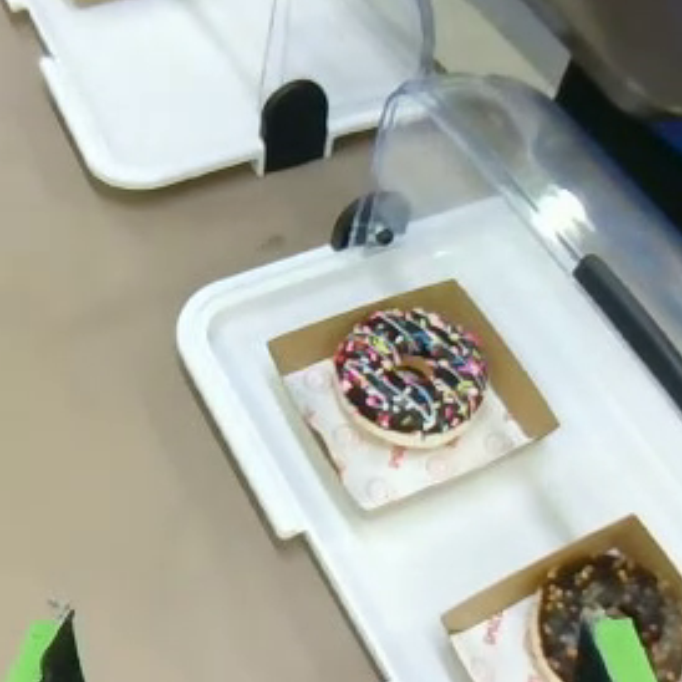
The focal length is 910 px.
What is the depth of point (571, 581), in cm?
48.1
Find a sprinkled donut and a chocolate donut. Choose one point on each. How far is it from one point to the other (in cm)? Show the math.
Sprinkled donut: at (411, 372), depth ≈ 54.0 cm
Chocolate donut: at (611, 583), depth ≈ 48.2 cm
Gap in the image plane ≈ 16.1 cm
Depth gap = 54.0 − 48.2 = 5.8 cm
Distance = √(gap in the image plane² + depth gap²) = √(16.1² + 5.8²) = 17.1 cm
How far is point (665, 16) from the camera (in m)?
0.54
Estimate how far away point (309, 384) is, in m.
0.57
